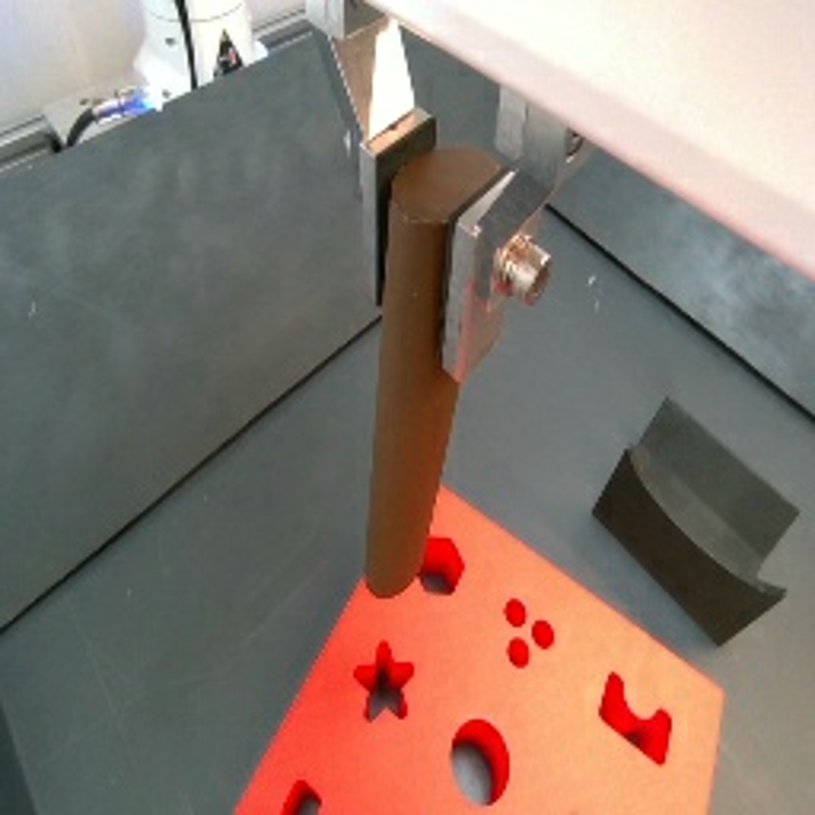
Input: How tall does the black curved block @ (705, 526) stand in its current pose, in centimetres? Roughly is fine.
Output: About 6 cm.
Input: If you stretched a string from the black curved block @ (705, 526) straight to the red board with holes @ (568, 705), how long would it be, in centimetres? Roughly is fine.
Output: About 21 cm.
